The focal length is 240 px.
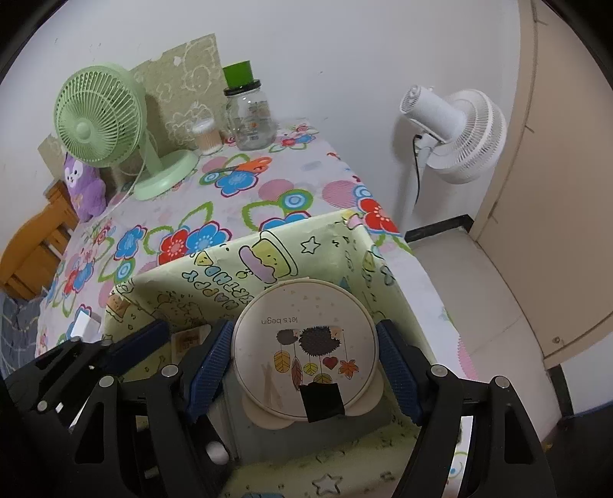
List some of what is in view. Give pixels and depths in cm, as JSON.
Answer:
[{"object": "round cream case", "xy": [303, 345], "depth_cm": 10.8}, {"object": "white floor fan", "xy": [456, 134], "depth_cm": 42.3}, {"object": "box", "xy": [215, 276], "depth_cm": 15.6}]

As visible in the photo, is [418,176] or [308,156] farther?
[418,176]

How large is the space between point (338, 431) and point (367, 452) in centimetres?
6.4

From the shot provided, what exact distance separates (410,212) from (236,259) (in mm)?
921

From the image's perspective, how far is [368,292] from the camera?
137 mm

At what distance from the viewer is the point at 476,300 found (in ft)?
2.93

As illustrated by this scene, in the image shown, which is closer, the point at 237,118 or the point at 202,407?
the point at 202,407

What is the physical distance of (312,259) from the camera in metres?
0.17

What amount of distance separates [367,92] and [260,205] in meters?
0.47

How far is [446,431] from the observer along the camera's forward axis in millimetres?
43

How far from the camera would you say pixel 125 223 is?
364mm

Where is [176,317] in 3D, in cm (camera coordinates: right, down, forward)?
(-10.9, 4.7, 17.7)

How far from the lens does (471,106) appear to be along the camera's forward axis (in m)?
0.37

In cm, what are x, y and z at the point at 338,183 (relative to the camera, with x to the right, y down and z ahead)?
(4.9, -11.5, 32.7)

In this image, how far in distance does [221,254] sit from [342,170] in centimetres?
26.7

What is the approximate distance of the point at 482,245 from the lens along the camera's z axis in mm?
1020

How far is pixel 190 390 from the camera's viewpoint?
0.215ft
